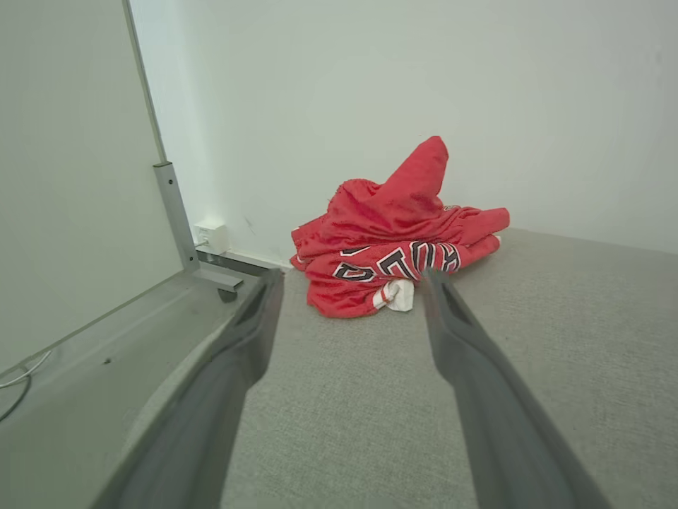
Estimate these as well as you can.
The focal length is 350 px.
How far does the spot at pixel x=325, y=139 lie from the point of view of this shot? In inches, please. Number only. 30.4
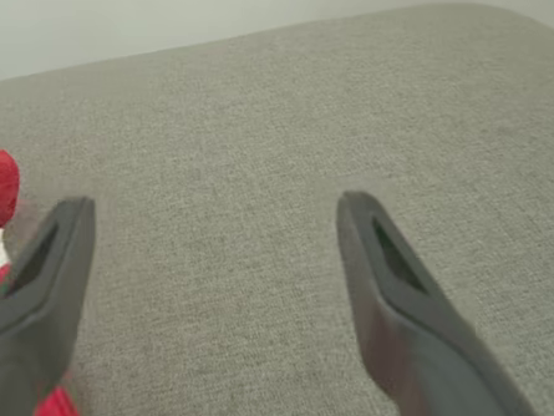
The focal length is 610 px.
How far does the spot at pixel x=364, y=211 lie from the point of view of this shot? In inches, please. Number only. 4.0
